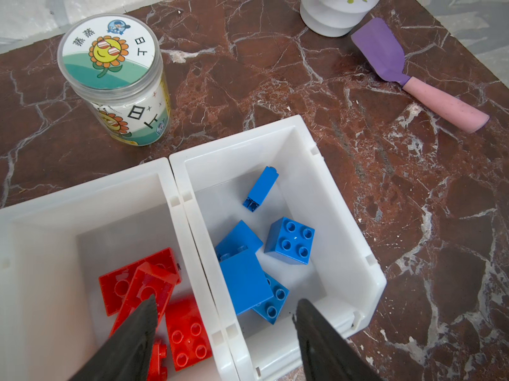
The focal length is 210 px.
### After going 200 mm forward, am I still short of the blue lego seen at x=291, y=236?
no

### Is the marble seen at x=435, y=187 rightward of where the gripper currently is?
yes

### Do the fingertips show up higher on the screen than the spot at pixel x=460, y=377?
Yes.

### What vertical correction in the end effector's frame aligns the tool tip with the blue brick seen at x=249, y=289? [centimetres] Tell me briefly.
It's 5 cm down.

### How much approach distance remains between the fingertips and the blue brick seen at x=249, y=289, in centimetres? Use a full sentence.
Along the tool axis, the blue brick seen at x=249, y=289 sits beyond the tool tip by 5 cm.

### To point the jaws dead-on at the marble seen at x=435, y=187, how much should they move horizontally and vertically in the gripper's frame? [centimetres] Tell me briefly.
You'd move 27 cm to the right and 3 cm down.

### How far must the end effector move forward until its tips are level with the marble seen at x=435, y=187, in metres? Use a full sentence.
Ignoring sideways offset, the marble seen at x=435, y=187 is ahead of the fingertips along the gripper's pointing direction by 0.18 m.

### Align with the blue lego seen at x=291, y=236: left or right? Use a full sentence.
To line up with the blue lego seen at x=291, y=236, the gripper must shift right.

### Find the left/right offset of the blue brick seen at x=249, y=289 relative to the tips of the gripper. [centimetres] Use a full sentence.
The left/right gap between the gripper fingers and the blue brick seen at x=249, y=289 measures 2 cm to the right.

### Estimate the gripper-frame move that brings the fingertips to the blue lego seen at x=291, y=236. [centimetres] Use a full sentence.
Go 6 cm to the right, 4 cm down and 10 cm forward.

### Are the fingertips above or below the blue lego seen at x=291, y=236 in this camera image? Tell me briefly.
In the camera image, the fingertips are below the blue lego seen at x=291, y=236.

